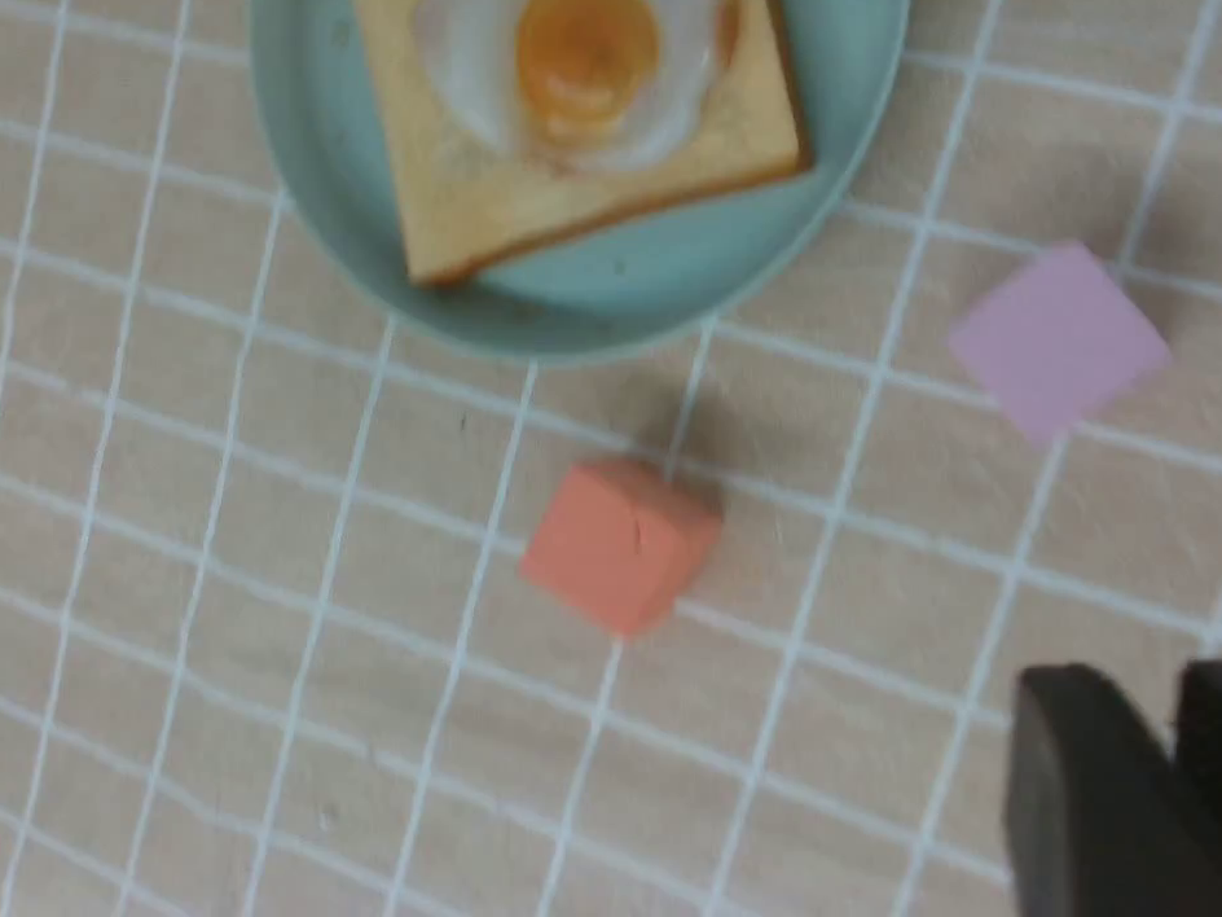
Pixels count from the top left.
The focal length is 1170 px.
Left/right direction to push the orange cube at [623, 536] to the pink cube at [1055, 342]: right.
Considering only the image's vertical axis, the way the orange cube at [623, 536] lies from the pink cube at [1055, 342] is down.
